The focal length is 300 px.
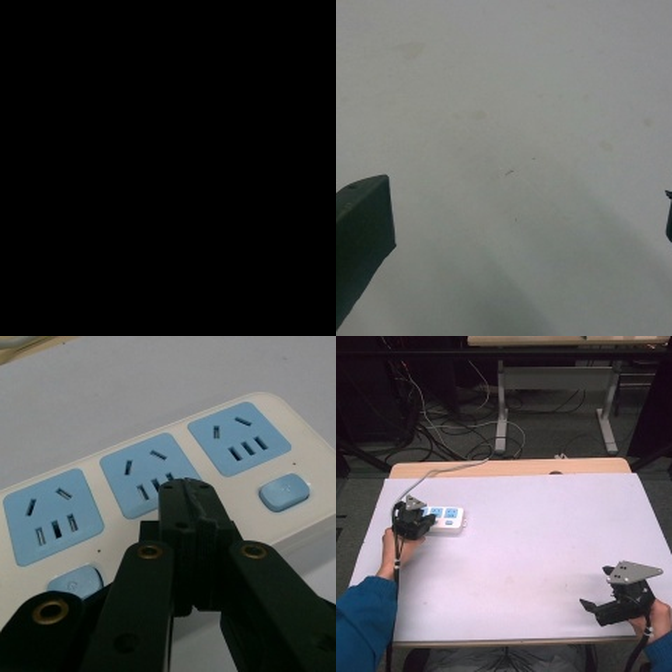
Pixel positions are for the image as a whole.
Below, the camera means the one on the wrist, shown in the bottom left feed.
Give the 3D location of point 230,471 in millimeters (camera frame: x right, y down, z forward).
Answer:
(25, -13, 122)

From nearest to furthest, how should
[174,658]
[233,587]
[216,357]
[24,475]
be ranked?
1. [233,587]
2. [174,658]
3. [24,475]
4. [216,357]

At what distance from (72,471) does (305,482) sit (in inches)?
3.70

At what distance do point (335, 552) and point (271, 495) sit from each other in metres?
0.046

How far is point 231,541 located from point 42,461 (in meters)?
0.132

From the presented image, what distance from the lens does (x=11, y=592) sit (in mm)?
102

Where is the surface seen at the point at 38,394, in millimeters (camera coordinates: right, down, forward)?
(-88, -74, 203)

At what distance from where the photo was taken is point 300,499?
113 millimetres

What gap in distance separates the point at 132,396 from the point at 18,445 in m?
0.076

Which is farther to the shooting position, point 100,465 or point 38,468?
point 38,468

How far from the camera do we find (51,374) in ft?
0.699

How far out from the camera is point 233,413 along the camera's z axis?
0.138m

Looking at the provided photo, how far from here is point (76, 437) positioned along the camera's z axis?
0.587ft

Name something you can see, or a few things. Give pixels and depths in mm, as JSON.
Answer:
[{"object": "power strip", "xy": [320, 500], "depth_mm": 114}]

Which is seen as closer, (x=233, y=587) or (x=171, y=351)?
(x=233, y=587)

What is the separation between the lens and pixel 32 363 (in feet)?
0.728

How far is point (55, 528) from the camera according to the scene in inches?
4.47

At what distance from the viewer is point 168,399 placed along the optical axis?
19.1 cm
